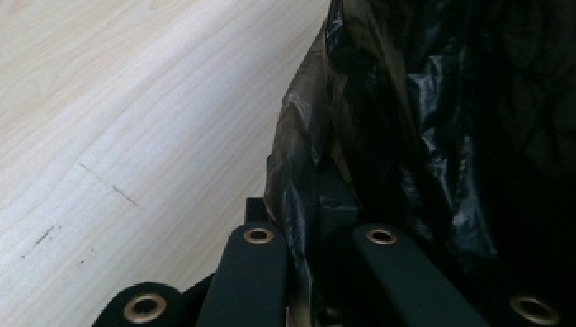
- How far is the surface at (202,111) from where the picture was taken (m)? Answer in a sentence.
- In camera coordinates, the surface at (202,111) has a depth of 0.242 m.
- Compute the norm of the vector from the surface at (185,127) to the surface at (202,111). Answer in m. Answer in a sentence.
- The real-world distance between the surface at (185,127) and the surface at (202,111) is approximately 0.017 m.
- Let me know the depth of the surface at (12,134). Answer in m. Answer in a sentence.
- The estimated depth of the surface at (12,134) from the camera is 0.208 m.
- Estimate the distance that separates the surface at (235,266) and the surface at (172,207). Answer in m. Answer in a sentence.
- The surface at (235,266) and the surface at (172,207) are 0.158 m apart.
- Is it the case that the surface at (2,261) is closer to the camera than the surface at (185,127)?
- Yes
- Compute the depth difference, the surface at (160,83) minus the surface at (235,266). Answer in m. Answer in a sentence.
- Seen from the camera, the surface at (160,83) lies further off than the surface at (235,266) by about 0.178 m.
